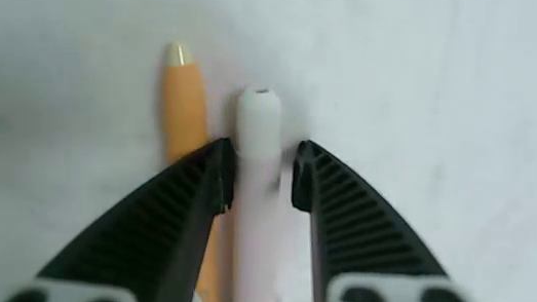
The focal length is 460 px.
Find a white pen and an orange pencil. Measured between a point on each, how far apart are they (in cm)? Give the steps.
White pen: at (259, 106), depth: about 12.8 cm
Orange pencil: at (184, 93), depth: about 12.5 cm
Offset in the image plane: about 2.1 cm
Depth offset = 12.8 - 12.5 = 0.3 cm
Straight-line distance = sqrt(offset in the image plane^2 + depth offset^2) = sqrt(2.1^2 + 0.3^2) = 2.1 cm
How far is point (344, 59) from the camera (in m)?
0.12
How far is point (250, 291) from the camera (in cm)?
15.0
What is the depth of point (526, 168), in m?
0.14
